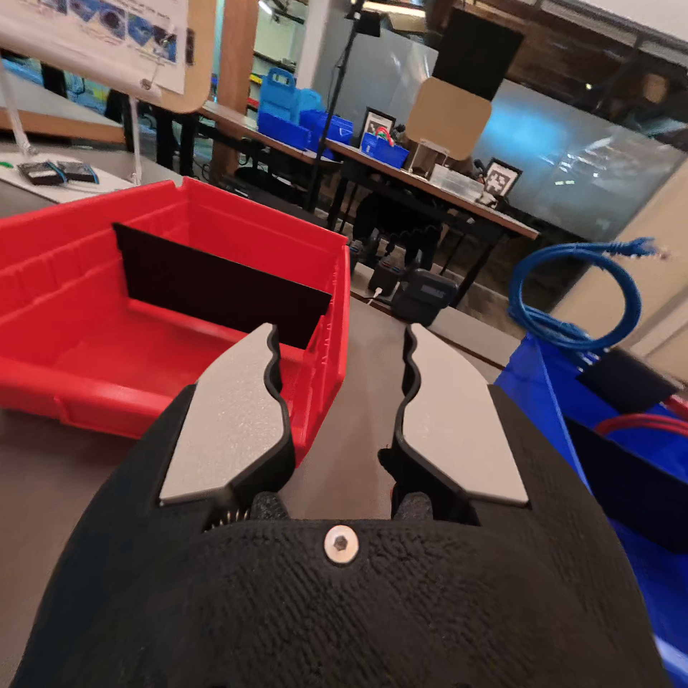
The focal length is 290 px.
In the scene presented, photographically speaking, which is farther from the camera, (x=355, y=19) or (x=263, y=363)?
(x=355, y=19)

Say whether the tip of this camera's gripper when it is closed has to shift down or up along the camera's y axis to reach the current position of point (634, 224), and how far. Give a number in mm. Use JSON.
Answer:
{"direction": "up", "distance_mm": 1225}

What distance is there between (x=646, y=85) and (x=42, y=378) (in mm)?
4369

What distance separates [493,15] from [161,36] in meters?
3.971

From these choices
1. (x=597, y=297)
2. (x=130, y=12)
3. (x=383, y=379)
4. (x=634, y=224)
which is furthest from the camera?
(x=597, y=297)

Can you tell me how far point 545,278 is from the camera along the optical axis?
11.486 ft

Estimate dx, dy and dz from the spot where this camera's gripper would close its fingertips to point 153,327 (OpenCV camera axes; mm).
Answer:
(-184, -8, 135)

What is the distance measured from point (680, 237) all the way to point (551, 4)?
2510mm

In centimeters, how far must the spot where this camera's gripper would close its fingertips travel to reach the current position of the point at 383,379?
21.3

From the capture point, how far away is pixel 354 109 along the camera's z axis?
3263mm

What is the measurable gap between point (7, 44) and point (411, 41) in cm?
383.1

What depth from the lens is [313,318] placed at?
293 millimetres

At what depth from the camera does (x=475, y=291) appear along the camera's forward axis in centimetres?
344.9

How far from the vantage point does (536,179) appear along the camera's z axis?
3.056 meters

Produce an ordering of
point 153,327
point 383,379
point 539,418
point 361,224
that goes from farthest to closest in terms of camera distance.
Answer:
point 361,224, point 383,379, point 153,327, point 539,418

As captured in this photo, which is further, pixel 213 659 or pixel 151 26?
pixel 151 26

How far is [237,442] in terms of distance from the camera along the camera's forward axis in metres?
0.072

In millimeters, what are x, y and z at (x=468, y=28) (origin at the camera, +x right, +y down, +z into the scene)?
(464, -1175, 1075)

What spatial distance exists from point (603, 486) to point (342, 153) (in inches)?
66.30

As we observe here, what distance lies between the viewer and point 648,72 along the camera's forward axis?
251.8 cm

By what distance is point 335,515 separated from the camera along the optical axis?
0.206m

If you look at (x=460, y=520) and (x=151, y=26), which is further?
(x=151, y=26)

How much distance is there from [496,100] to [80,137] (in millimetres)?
3650

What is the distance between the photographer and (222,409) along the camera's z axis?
0.082m

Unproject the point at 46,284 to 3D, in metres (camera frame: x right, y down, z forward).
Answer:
(-0.206, -0.041, 0.200)

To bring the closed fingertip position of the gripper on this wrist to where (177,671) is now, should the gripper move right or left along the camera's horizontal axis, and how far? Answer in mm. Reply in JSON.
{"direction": "left", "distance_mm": 21}

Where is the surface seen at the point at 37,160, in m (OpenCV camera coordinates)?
(-0.497, -0.297, 0.468)
